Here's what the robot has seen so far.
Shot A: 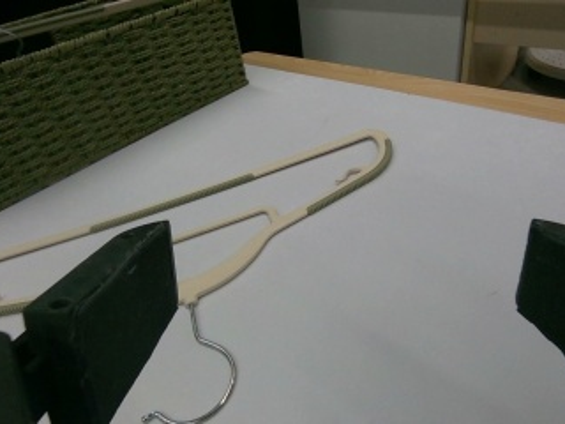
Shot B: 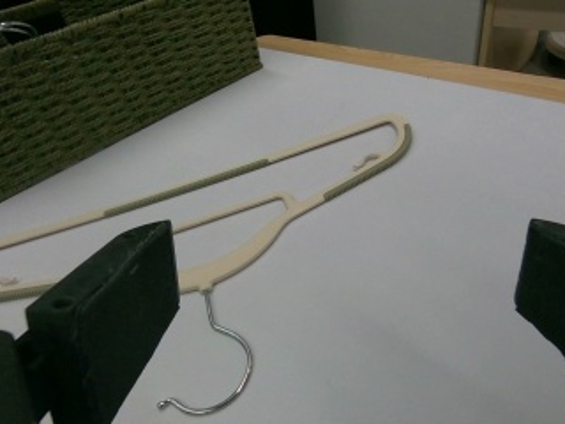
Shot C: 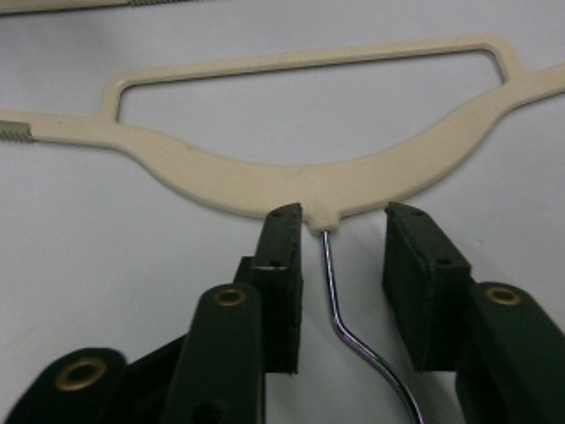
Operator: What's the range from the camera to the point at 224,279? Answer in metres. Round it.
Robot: It's roughly 0.11 metres from the lens.
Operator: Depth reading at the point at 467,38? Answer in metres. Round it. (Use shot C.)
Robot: 0.14 metres from the camera.
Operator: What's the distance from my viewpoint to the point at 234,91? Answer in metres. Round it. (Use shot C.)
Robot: About 0.15 metres.
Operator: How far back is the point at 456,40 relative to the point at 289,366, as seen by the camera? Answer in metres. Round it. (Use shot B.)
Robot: Estimated 1.15 metres.
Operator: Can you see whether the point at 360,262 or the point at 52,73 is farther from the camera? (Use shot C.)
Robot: The point at 52,73 is farther.
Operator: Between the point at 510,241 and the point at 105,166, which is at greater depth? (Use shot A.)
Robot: The point at 105,166 is deeper.
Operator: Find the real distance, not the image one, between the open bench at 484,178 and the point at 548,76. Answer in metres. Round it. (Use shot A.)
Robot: Around 1.77 metres.
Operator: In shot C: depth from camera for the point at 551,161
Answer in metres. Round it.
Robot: Approximately 0.12 metres.
